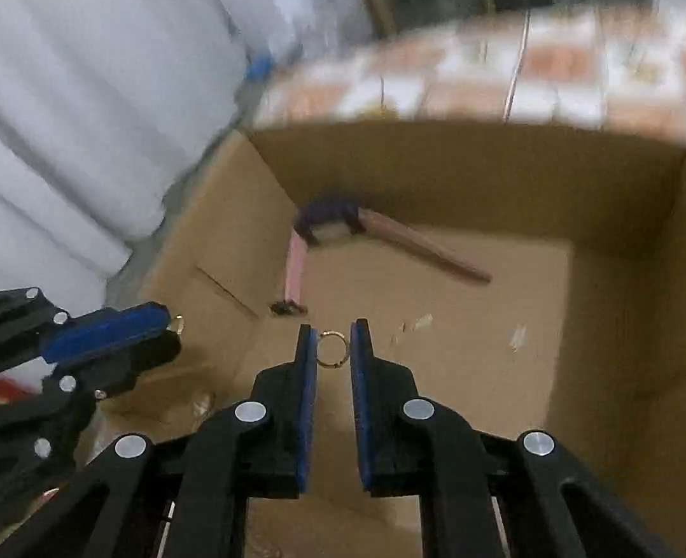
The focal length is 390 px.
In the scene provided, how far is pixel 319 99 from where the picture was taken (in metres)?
0.44

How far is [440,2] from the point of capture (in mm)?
1299

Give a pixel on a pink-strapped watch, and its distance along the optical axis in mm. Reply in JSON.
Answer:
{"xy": [334, 220], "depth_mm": 292}

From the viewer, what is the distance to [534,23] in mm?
377

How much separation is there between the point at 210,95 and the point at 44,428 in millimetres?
1519

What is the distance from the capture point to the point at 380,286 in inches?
11.52

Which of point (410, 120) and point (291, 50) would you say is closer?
point (410, 120)

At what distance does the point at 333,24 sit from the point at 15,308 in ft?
4.66

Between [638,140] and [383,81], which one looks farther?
[383,81]

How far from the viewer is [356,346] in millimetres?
110

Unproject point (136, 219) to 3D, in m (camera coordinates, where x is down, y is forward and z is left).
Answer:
(-0.192, 1.198, 0.708)

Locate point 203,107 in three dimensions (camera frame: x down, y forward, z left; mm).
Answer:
(-645, 1325, 532)

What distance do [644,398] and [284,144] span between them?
294mm

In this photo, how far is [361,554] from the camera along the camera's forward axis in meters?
0.21

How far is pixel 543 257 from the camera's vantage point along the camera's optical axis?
0.826 feet

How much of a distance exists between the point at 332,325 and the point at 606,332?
0.20m

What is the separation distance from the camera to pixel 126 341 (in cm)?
13.2

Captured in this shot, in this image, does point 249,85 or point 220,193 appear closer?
point 220,193
